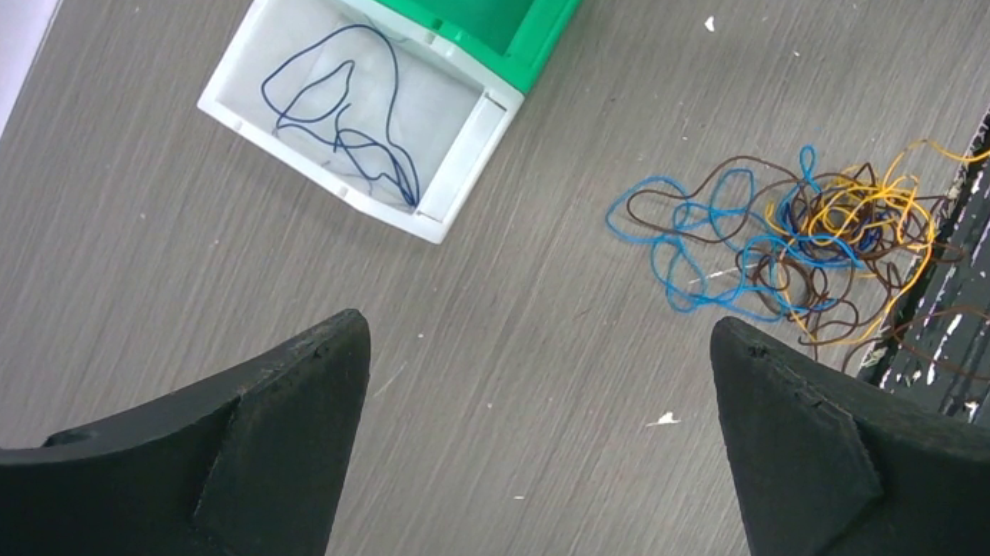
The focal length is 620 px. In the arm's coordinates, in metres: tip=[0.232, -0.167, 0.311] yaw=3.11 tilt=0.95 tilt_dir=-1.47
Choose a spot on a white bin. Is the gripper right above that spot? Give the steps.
White bin: pixel (389, 72)
Spot straight below the gripper: (620, 301)
Gap right in the image: about -0.172 m
Gap up in the image: about 0.174 m
Image right, in the arm's axes = (cos(yaw), sin(yaw)) = (cos(3.11), sin(3.11)) = (-1.000, 0.032)
Image up, in the arm's axes = (-sin(yaw), cos(yaw)) = (-0.032, -1.000)
Move = gap right * image right + gap up * image up = -0.172 * (-1.000, 0.032) + 0.174 * (-0.032, -1.000) = (0.166, -0.180) m
Target = tip + move = (0.232, -0.167) + (0.166, -0.180) = (0.398, -0.347) m
Length of the move = sqrt(0.166^2 + (-0.180)^2) = 0.245 m
Lined up (within 0.02 m)? 0.245 >= 0.02, so no
